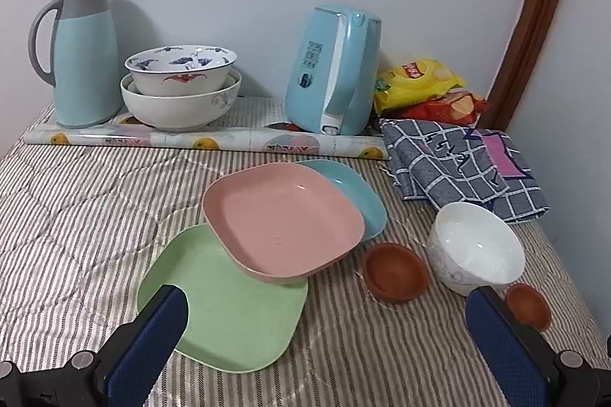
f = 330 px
- How broad is the blue kettle located at (331, 84)? In mm, please.
- 130 mm
- I want to know how far the green plate located at (241, 326) is from the pink plate located at (280, 218). In mm, please.
- 118 mm
- How far is the pink plate located at (280, 218) from where the picture was taken? In mm, please.
- 342 mm
- Compare the depth of the green plate located at (241, 326) and the blue kettle located at (331, 84). Which is farther?
- the blue kettle
